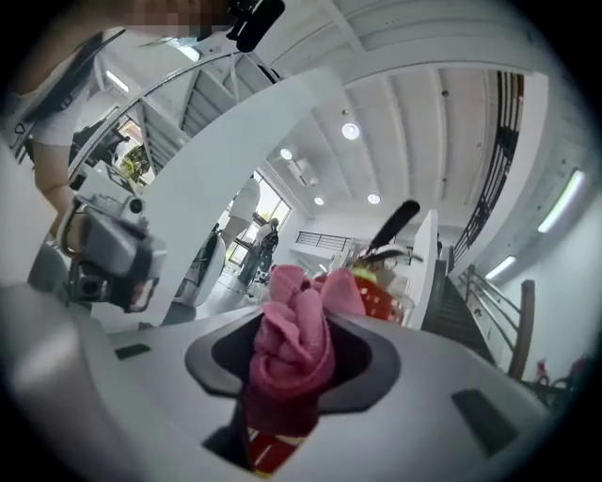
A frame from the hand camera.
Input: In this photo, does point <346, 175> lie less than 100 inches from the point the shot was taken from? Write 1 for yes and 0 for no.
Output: 0
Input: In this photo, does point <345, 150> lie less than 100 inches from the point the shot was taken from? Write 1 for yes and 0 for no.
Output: 0
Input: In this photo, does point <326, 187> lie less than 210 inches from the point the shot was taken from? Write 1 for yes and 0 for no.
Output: 0
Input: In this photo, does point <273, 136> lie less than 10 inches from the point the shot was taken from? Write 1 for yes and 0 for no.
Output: 0
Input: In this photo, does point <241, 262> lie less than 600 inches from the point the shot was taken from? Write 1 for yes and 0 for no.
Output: 1
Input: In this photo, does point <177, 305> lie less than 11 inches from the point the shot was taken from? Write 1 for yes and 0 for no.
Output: 0
